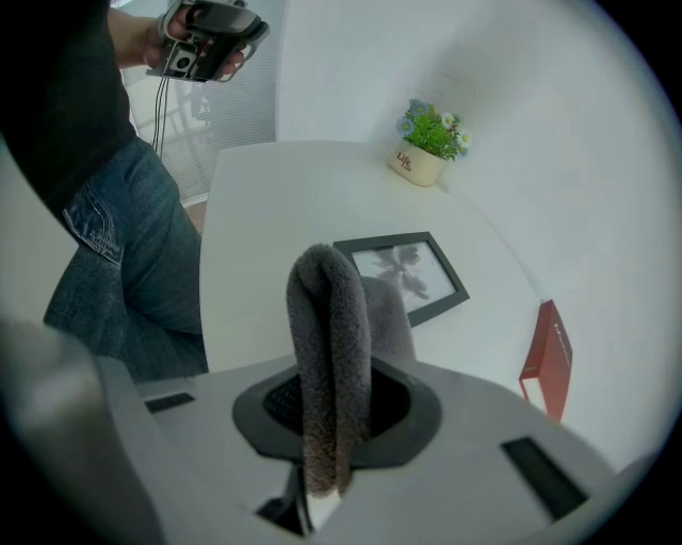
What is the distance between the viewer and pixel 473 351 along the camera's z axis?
0.151 metres

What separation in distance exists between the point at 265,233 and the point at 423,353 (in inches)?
8.66

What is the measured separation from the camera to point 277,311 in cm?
13.9

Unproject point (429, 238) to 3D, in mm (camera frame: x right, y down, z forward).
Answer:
(131, -46, 218)

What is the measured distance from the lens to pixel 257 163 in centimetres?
26.6

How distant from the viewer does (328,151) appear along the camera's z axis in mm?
342

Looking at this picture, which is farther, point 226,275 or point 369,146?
point 369,146

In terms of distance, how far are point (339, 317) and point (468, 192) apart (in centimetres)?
53.2

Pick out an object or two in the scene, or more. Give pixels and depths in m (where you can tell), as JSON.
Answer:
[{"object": "potted plant", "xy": [427, 139], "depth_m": 0.265}, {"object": "cloth", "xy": [330, 341]}]

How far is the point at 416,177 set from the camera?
319 mm

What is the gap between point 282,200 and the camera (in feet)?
0.711

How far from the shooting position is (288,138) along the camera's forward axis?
108.6 cm

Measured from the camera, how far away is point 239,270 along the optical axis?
151 millimetres

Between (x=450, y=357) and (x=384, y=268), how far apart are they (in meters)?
0.125

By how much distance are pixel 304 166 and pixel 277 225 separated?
17.4 cm

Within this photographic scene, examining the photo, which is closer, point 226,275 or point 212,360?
point 212,360

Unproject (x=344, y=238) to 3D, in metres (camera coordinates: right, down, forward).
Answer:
(0.004, -0.039, 0.198)

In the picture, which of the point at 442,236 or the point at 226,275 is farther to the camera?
the point at 442,236
